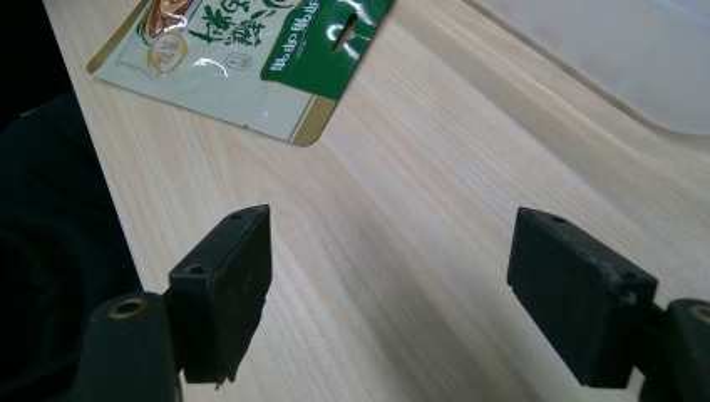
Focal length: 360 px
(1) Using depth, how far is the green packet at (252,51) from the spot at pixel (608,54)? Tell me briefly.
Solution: Looks like 16.6 cm.
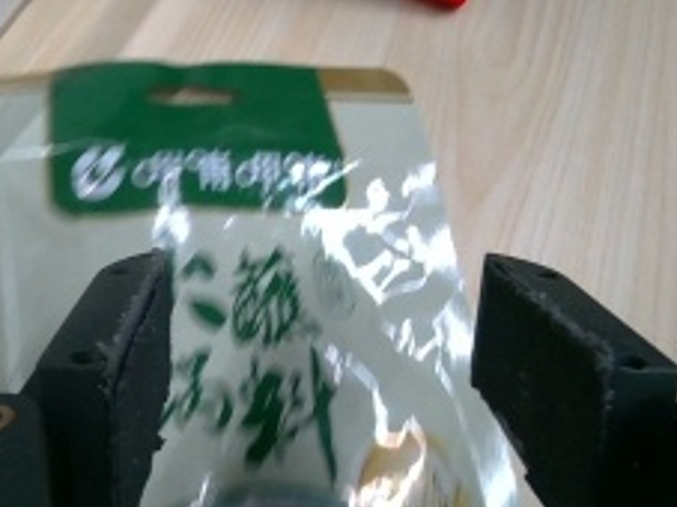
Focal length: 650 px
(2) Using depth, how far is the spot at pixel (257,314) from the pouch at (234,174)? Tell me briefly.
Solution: Looks like 3.6 cm.
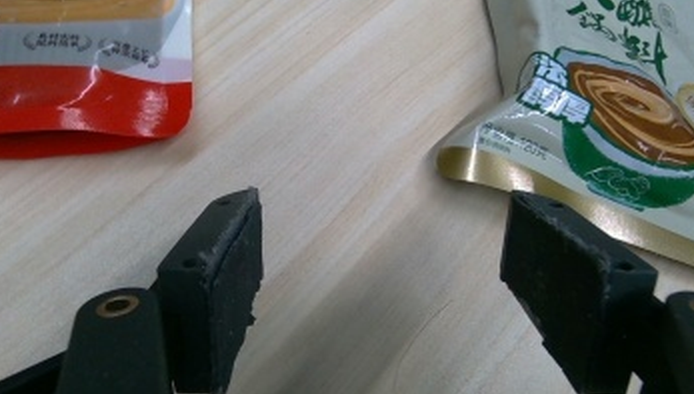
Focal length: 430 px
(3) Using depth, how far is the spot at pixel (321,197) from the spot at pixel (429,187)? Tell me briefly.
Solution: Looks like 3.6 cm.
